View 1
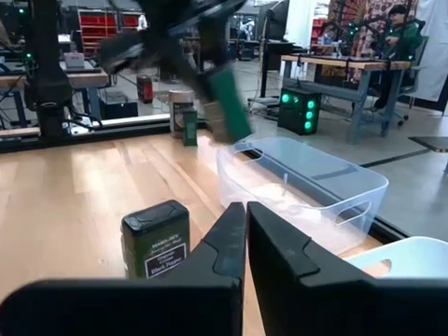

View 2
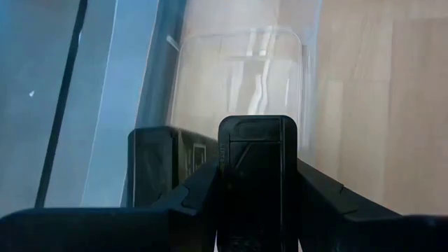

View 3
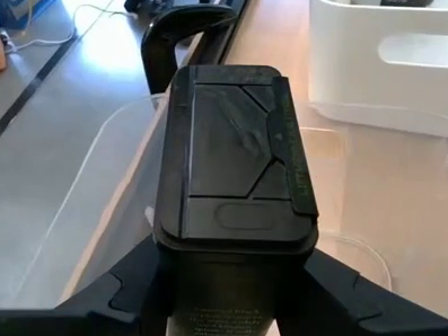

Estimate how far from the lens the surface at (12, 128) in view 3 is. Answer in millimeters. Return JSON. {"value_mm": 1643}
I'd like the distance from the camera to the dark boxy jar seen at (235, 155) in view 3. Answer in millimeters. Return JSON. {"value_mm": 79}
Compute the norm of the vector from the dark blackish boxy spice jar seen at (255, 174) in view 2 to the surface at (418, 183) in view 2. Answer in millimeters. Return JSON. {"value_mm": 152}
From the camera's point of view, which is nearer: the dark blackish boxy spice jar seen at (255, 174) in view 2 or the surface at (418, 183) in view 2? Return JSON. {"value": "dark blackish boxy spice jar seen at (255, 174) in view 2"}
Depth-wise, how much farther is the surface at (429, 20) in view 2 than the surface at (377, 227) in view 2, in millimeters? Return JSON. {"value_mm": 131}
